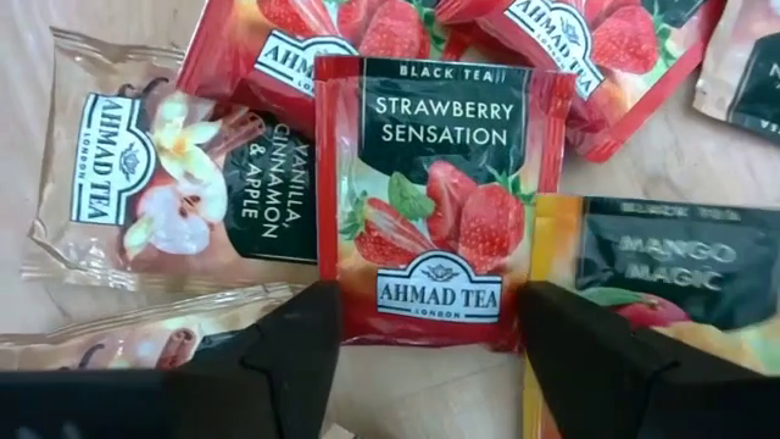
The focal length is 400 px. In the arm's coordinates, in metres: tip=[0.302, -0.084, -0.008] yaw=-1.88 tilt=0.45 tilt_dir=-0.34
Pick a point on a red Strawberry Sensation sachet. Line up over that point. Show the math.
Red Strawberry Sensation sachet: pixel (445, 183)
Where the gripper would land: (430, 288)
Gap right in the picture ≈ 0.001 m
Gap up in the picture ≈ 0.026 m
Picture right, in the arm's axes = (cos(yaw), sin(yaw)) = (cos(-1.88), sin(-1.88)) = (-0.304, -0.953)
Picture up, in the arm's axes = (-sin(yaw), cos(yaw)) = (0.953, -0.304)
Move = gap right * picture right + gap up * picture up = 0.001 * (-0.304, -0.953) + 0.026 * (0.953, -0.304) = (0.024, -0.009) m
New position = tip + move = (0.302, -0.084) + (0.024, -0.009) = (0.326, -0.093) m
Length of the move = sqrt(0.024^2 + (-0.009)^2) = 0.026 m
Already lined up (within 0.02 m)? 0.026 >= 0.02, so no
